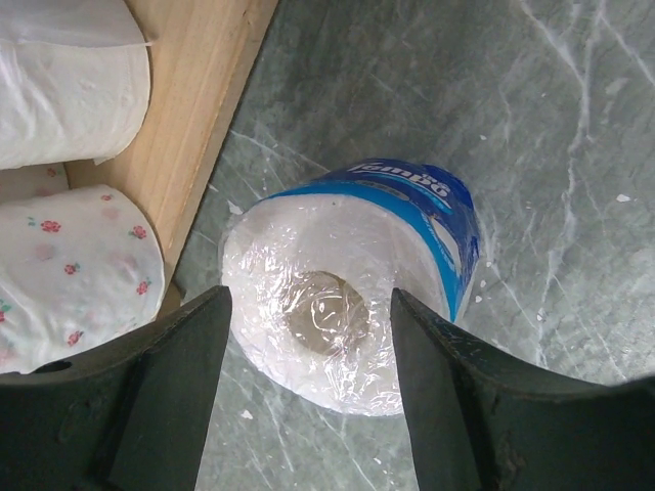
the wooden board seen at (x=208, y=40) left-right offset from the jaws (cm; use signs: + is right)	-6.4
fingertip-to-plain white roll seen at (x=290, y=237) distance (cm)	2.9
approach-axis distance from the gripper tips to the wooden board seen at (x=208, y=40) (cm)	13.2
